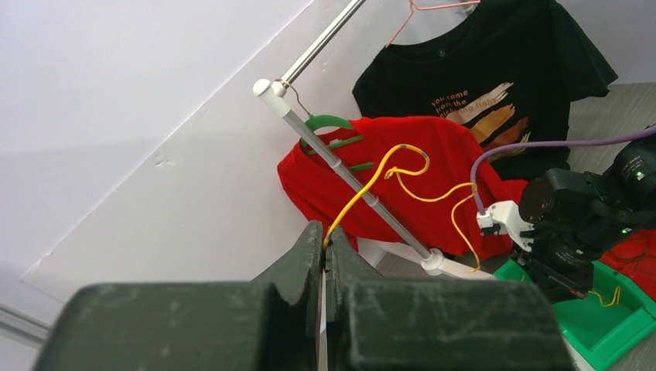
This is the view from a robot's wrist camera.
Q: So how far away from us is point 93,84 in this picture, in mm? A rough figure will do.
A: 576 millimetres
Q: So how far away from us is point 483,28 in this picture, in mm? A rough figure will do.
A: 612 millimetres
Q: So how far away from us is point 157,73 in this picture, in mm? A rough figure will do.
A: 617 millimetres
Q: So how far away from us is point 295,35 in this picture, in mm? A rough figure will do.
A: 720 millimetres
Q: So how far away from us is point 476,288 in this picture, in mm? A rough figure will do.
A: 34 millimetres
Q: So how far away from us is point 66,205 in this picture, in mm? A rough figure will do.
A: 588 millimetres
